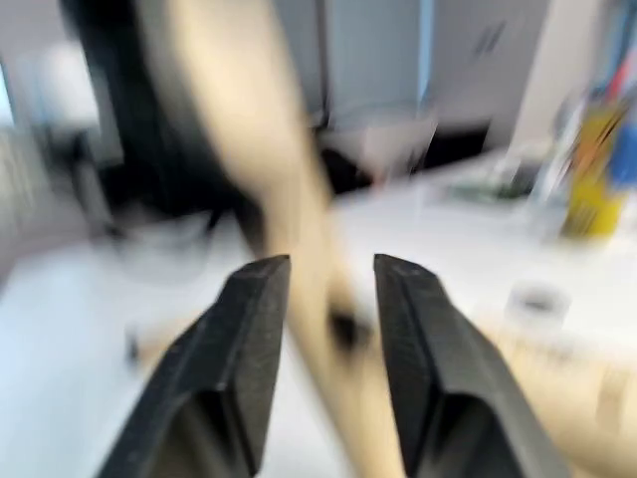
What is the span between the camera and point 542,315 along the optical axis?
0.269 m

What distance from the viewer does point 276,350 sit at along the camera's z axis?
7.7 cm

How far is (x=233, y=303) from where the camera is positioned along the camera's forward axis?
66 millimetres

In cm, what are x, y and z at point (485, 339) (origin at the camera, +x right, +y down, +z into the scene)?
(3.2, 1.7, 6.0)

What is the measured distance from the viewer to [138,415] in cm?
5.1

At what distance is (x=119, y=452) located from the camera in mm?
46

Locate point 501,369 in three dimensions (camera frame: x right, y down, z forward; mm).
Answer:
(33, 21, 56)

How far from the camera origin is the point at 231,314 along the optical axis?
2.48 inches

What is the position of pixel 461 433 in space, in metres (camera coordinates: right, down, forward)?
(0.025, 0.033, 0.055)

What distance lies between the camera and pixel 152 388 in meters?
0.055

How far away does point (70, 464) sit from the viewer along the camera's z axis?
215mm

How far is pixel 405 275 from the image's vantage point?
73mm
